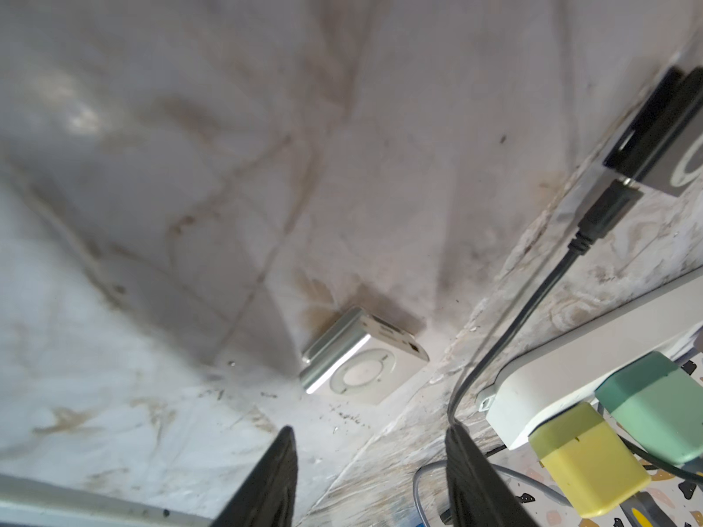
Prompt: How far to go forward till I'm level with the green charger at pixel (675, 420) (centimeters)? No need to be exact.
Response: 5 centimeters forward.

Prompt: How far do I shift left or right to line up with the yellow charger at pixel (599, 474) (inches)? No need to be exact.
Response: 5 inches to the right, roughly.

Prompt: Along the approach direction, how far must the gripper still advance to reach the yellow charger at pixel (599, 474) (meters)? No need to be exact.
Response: 0.04 meters more.

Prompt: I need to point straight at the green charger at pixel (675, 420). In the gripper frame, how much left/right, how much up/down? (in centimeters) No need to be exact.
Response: Move the gripper 17 centimeters to the right and 5 centimeters down.

